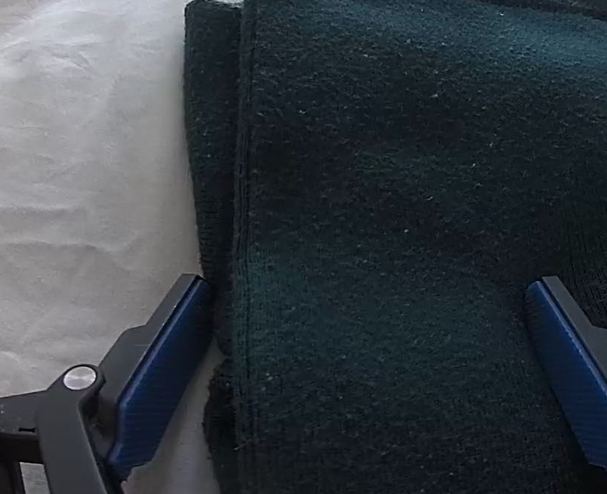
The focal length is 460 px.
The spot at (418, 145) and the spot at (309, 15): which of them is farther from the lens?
The spot at (309, 15).
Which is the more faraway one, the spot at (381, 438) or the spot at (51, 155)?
The spot at (51, 155).
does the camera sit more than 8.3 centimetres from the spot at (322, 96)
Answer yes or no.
Yes.
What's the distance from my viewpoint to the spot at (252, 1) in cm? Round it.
16 centimetres.
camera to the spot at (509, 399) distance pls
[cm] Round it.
9 centimetres.
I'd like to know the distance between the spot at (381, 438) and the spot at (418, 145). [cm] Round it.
8 centimetres.
